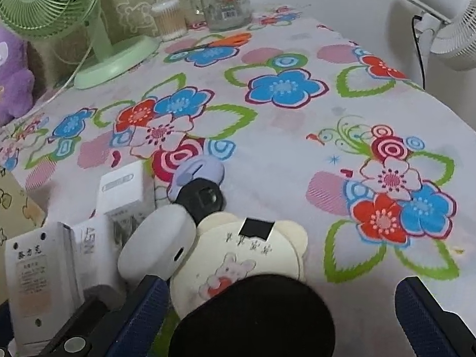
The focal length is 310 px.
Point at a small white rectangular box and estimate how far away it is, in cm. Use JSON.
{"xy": [124, 189], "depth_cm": 19.4}
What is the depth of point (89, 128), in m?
0.319
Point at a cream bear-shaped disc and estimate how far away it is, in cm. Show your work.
Position in the image: (223, 255)
Opposite edges: (176, 272), (305, 231)
Apparent span = √((305 - 176)² + (272 - 231)²) = 135 px
Actual span ≈ 7.6 cm
Distance from the camera = focal length · actual span / apparent span = 310 · 7.6 / 135 = 17.5 cm
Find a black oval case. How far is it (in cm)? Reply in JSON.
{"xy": [259, 343], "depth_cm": 11.1}
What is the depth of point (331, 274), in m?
0.158
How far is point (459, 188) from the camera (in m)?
0.182
